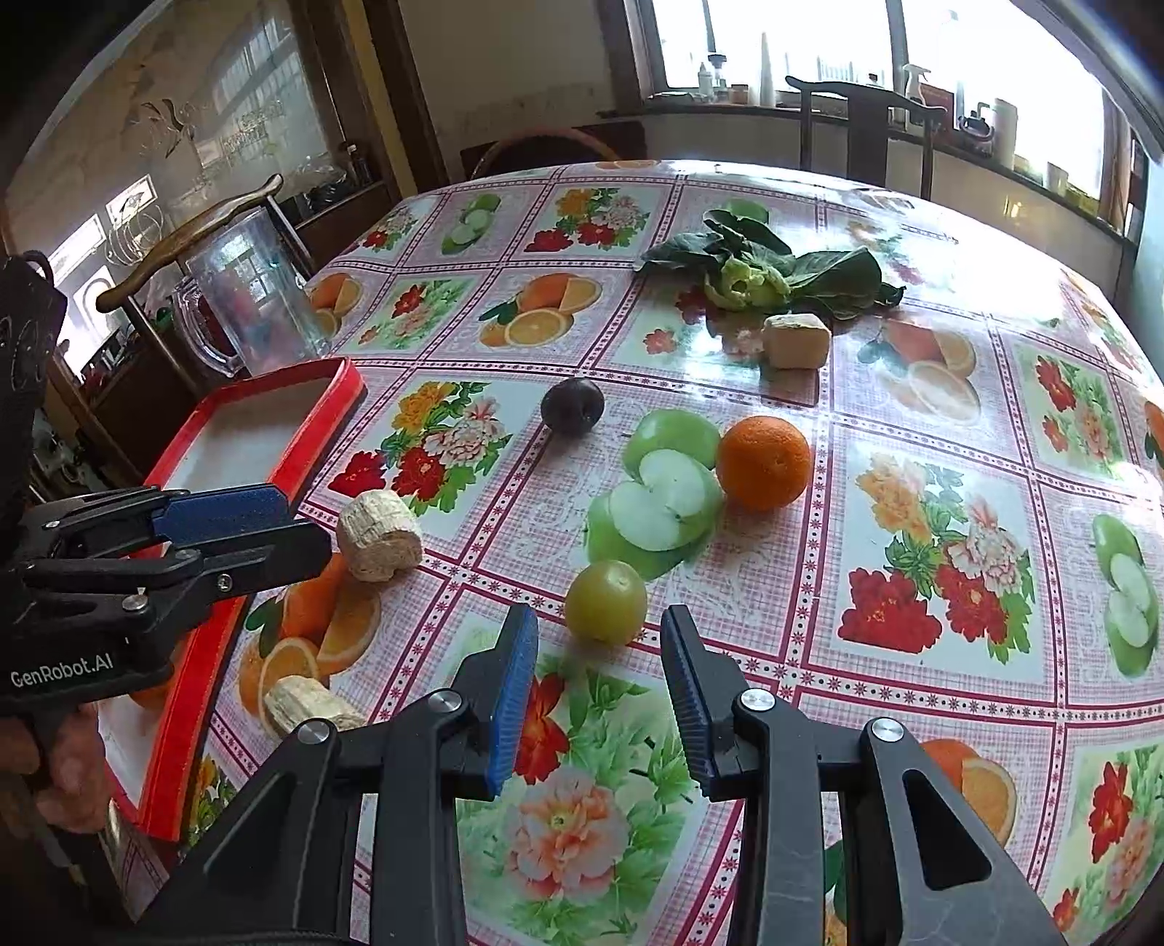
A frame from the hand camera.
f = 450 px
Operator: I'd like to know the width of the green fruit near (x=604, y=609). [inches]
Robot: 0.9
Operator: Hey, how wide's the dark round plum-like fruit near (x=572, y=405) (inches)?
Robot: 1.1
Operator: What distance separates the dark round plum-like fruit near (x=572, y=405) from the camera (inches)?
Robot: 7.5
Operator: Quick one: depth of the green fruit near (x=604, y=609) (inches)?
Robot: 5.1
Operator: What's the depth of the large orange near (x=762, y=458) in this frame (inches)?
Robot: 5.8
